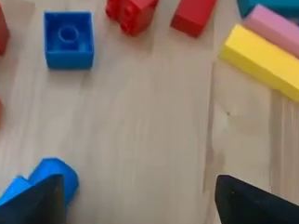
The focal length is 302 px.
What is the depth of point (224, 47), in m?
0.222
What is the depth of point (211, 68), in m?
0.229
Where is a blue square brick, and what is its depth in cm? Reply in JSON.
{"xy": [68, 39], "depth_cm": 20.8}
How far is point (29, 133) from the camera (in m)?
0.199
